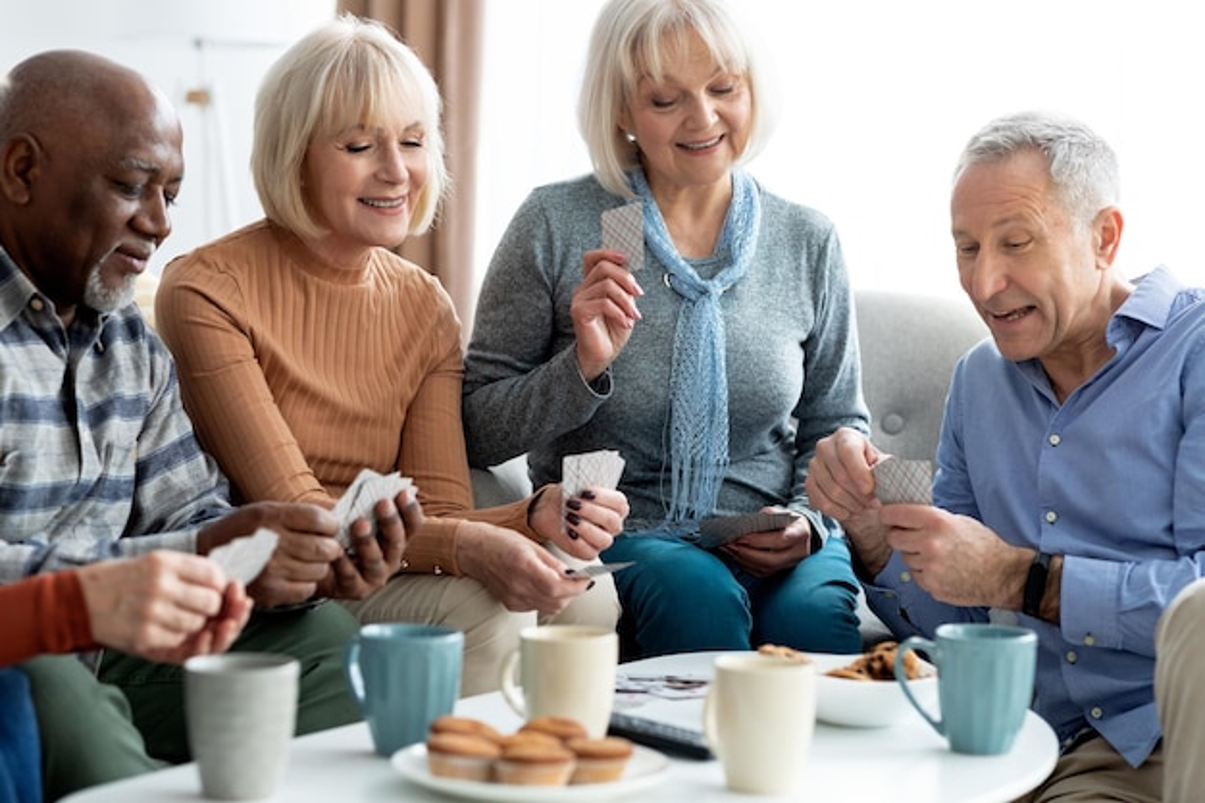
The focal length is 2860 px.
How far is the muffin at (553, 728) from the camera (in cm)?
222.5
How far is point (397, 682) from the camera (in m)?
2.31
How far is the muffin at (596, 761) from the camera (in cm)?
218.7
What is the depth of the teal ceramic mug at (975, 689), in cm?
237.3
